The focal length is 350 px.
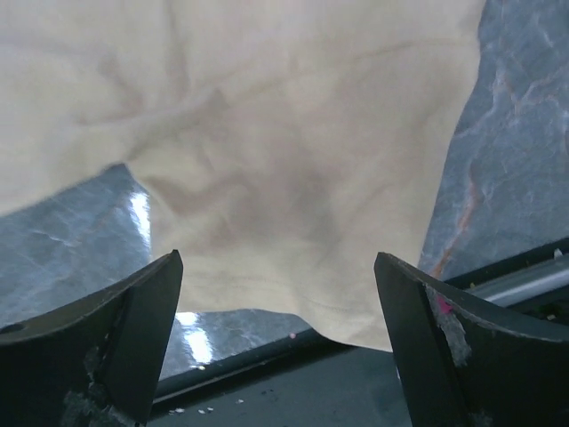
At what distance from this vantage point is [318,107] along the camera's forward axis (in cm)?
20.5

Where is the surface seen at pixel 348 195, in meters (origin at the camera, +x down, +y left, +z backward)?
(-0.012, -0.040, -0.214)

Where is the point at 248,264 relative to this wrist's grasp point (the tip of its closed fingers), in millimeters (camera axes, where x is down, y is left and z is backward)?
(10, 19, -66)

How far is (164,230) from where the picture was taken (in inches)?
8.15

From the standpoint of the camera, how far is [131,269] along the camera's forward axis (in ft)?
0.69

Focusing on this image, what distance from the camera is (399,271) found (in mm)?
122

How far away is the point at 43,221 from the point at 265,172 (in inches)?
5.29

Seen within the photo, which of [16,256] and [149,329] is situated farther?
[16,256]

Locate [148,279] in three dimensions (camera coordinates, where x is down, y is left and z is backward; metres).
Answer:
(0.021, 0.044, -0.114)

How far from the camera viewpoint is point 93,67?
0.19m

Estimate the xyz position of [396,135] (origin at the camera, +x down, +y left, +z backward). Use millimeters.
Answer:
(-48, -69, -211)

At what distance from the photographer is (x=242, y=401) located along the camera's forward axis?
227 mm

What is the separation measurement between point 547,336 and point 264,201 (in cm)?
16.1

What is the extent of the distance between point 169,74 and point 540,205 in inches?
9.70

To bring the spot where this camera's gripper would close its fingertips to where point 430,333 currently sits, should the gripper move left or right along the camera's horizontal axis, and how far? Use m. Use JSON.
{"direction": "right", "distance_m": 0.043}

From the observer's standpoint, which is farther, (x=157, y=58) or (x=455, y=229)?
(x=455, y=229)

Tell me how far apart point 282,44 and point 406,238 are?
5.50 inches

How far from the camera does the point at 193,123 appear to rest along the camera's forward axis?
20.0 cm

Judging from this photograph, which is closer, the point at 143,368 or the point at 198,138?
the point at 143,368

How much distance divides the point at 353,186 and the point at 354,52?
0.256 ft

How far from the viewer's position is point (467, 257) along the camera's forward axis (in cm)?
22.6

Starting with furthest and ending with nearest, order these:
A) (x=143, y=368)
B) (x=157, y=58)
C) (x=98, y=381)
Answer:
(x=157, y=58) → (x=143, y=368) → (x=98, y=381)

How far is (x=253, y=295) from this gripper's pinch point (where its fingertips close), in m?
0.08

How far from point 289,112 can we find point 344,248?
0.09 meters

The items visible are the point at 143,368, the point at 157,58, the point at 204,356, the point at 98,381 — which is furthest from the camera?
the point at 204,356

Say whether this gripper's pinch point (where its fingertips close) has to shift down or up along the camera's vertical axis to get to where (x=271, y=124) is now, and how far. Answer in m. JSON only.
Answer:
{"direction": "up", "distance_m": 0.074}

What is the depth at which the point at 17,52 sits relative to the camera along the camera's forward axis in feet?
0.62
